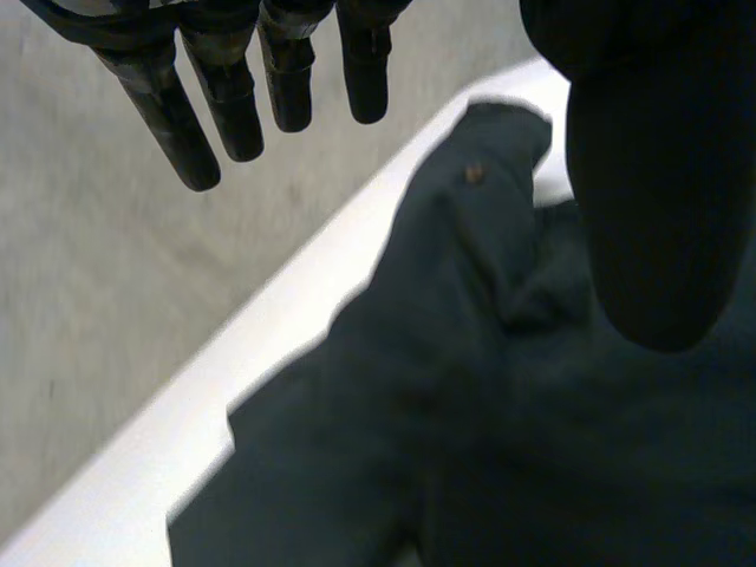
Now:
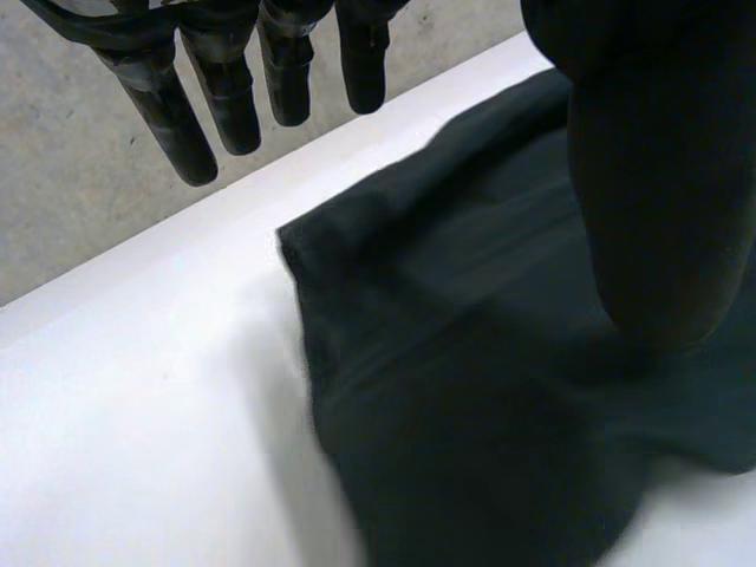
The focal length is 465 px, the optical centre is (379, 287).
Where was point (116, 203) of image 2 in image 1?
[48, 453]
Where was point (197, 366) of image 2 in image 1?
out of view
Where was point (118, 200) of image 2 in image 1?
[50, 449]
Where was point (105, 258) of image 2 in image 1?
[49, 513]
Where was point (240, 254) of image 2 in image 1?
[184, 475]
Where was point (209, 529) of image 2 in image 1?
out of view
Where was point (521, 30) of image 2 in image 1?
[376, 170]
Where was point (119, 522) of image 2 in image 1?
out of view
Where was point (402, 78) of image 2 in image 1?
[288, 244]
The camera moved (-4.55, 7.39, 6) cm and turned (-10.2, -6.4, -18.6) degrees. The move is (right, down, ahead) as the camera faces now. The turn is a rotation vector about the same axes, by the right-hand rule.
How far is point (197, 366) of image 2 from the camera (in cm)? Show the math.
Match in image 1: out of view, so can't triangulate
Depth by eye ≈ 34.7 cm
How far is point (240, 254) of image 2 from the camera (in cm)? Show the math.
Match in image 1: (184, 475)
Lens distortion: small
Corrected for the turn = (184, 475) rotated by (10.2, 6.4, 18.6) degrees = (216, 323)
Parallax in y = 323 − 254 = 69 px
Pixels from centre = 323 − 287 = 36 px
Depth = (focal length × move down − pixels from centre × move ahead) / parallax = (465 × 7.39 − 36 × 6) / 69 = (3436.35 − 216) / 69 = 3220.35 / 69 = 46.7 cm
